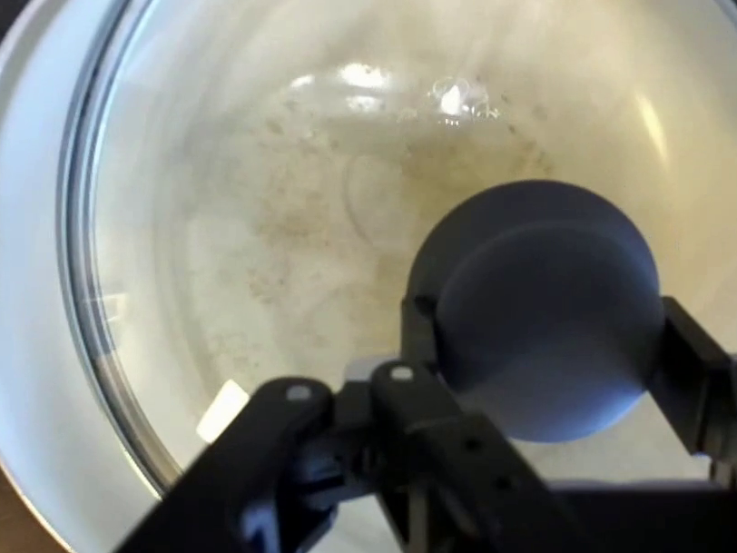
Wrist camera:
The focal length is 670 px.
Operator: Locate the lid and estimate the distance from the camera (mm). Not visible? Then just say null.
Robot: (272, 220), 267 mm
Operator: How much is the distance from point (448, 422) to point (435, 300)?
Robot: 58 mm
